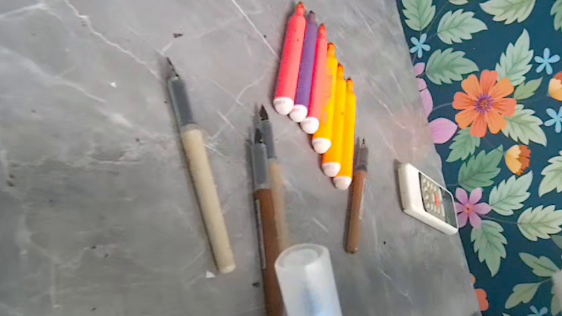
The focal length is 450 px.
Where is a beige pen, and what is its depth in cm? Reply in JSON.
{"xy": [190, 131], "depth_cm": 26.0}
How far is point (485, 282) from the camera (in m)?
0.69
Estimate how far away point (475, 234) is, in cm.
69.3
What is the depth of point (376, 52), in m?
0.55
